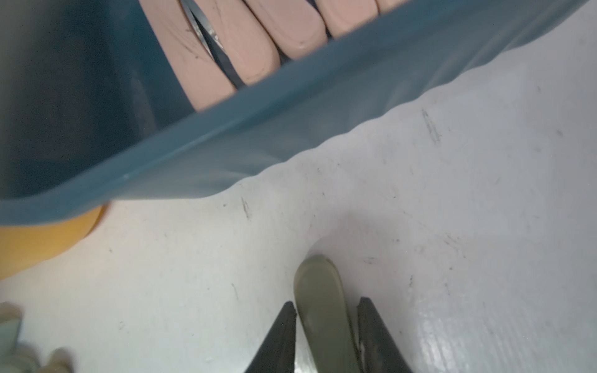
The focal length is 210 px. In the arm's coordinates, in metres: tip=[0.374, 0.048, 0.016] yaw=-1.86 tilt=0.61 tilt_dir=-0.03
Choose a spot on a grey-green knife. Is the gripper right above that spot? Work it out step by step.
Grey-green knife: pixel (318, 277)
Spot straight below the gripper: (315, 311)
Gap right in the picture ≈ 0.002 m
Gap up in the picture ≈ 0.015 m
Picture right, in the arm's axes = (cos(yaw), sin(yaw)) = (cos(-1.86), sin(-1.86)) = (-0.285, -0.958)
Picture up, in the arm's axes = (-sin(yaw), cos(yaw)) = (0.958, -0.285)
Move = gap right × picture right + gap up × picture up = 0.002 × (-0.285, -0.958) + 0.015 × (0.958, -0.285) = (0.014, -0.006) m
Goal = tip + move = (0.374, 0.048) + (0.014, -0.006) = (0.388, 0.042) m
Distance to move = √(0.014² + (-0.006)²) = 0.015 m
Lined up (within 0.02 m)? 0.015 < 0.02, so yes
